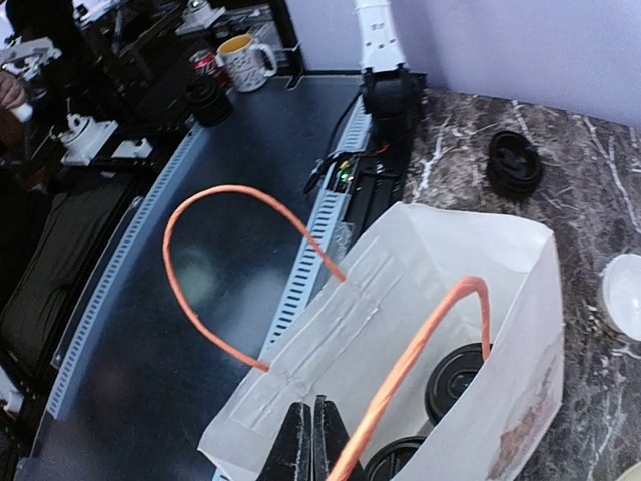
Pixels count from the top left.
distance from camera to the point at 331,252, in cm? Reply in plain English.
Roughly 48.8 cm.
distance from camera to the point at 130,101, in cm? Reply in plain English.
Roughly 236.2 cm.
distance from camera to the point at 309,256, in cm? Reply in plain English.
Roughly 49.3 cm.
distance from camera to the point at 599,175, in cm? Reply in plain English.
Roughly 44.2 cm.
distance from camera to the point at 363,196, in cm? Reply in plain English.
Roughly 52.7 cm.
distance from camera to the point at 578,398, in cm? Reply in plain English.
Roughly 30.4 cm.
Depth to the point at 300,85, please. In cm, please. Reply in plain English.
Depth: 72.6 cm.
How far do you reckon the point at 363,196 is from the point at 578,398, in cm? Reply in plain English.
Roughly 42.5 cm in a straight line.
